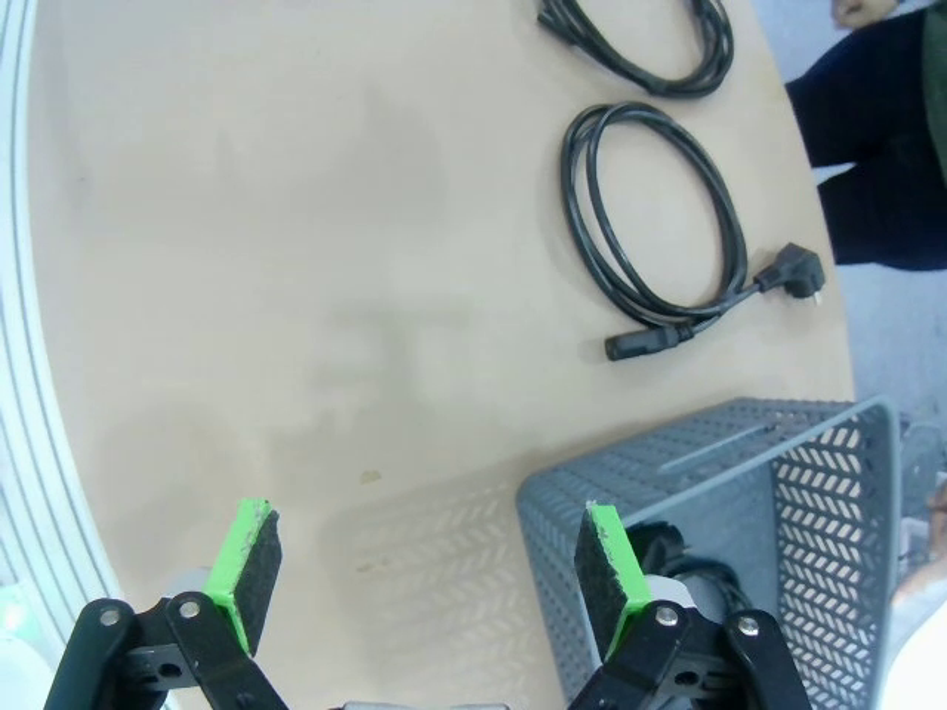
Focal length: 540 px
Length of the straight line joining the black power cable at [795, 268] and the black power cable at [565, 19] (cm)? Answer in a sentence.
It's about 24 cm.
